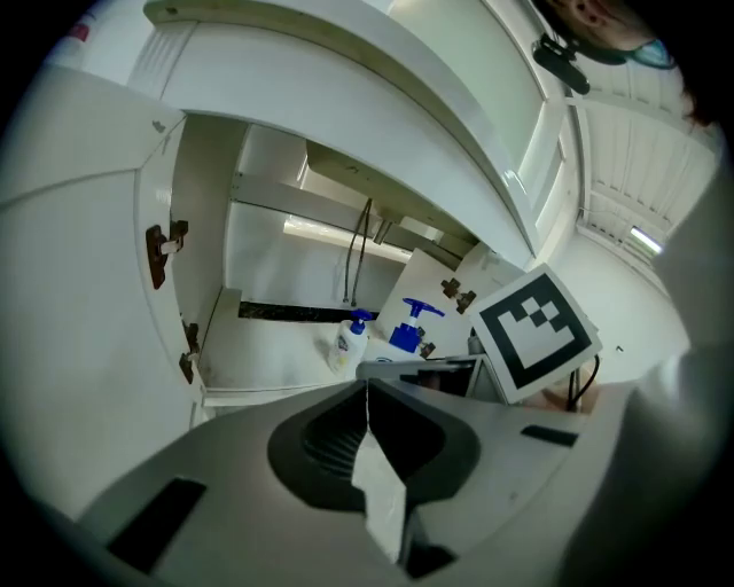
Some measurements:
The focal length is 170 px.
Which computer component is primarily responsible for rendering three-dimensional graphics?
The graphics processing unit (GPU)

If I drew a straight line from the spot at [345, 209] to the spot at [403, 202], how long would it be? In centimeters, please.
roughly 30.6 cm

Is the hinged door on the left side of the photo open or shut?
The door on the left is open.

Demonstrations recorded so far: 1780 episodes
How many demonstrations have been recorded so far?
1780 episodes

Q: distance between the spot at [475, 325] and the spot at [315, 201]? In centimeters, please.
roughly 57.8 cm

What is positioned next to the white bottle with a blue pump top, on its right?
Another blue pump top

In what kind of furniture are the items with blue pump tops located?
A white cabinet

